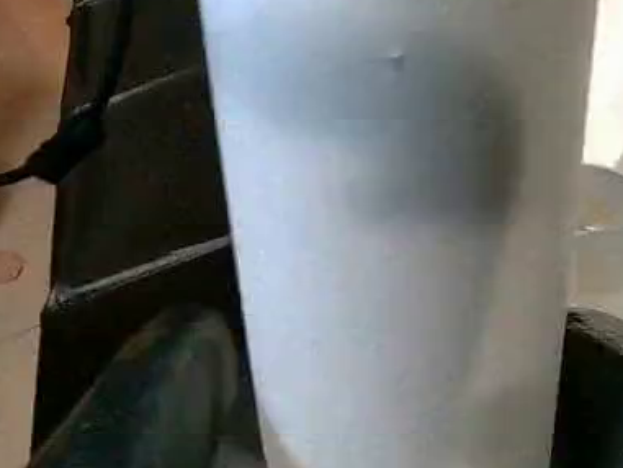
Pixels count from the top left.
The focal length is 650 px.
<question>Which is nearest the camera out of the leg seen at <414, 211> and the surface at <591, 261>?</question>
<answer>leg seen at <414, 211></answer>
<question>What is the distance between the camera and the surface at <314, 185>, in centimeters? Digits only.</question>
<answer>6.5</answer>
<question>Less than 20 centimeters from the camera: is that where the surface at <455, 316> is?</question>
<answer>yes</answer>
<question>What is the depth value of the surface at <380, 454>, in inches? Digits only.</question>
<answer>2.9</answer>
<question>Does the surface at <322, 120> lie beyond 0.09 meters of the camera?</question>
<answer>no</answer>
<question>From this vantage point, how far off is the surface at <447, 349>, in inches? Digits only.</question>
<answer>2.7</answer>
